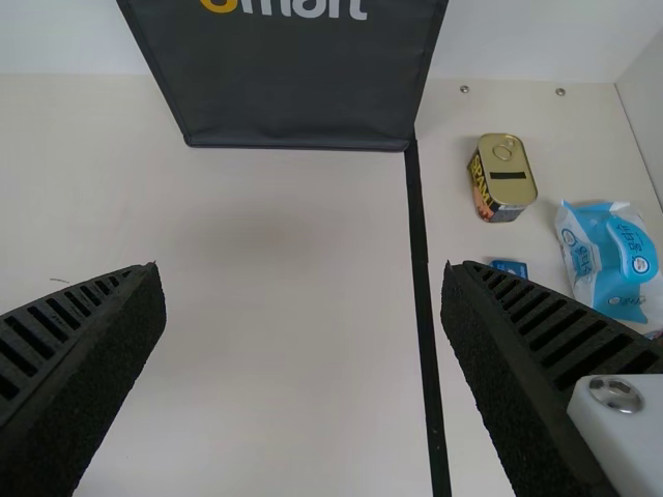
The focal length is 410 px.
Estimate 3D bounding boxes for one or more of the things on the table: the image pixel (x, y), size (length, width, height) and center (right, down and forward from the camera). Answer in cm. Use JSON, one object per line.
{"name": "spam can", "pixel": [502, 182], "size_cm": [10.3, 6.2, 4.4], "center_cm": [20.1, -8.2, 49.3]}

